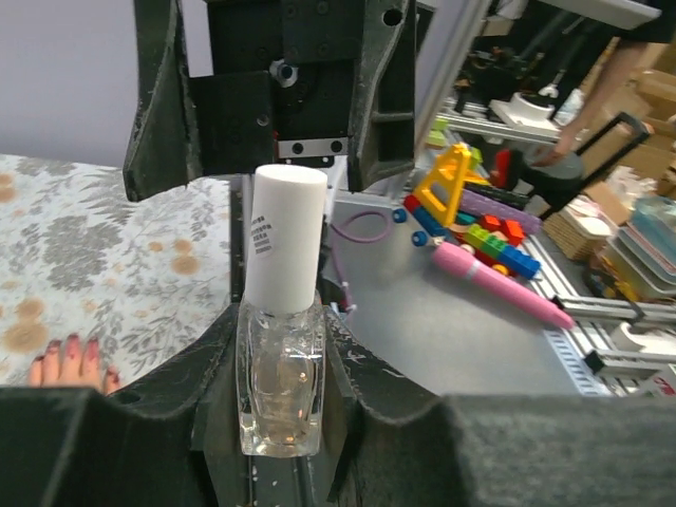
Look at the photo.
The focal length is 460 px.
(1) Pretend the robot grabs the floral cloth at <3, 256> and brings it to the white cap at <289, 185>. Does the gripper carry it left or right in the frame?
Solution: right
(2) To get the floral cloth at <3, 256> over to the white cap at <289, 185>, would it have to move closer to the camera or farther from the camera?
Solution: closer
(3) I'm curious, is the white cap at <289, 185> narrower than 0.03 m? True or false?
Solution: true
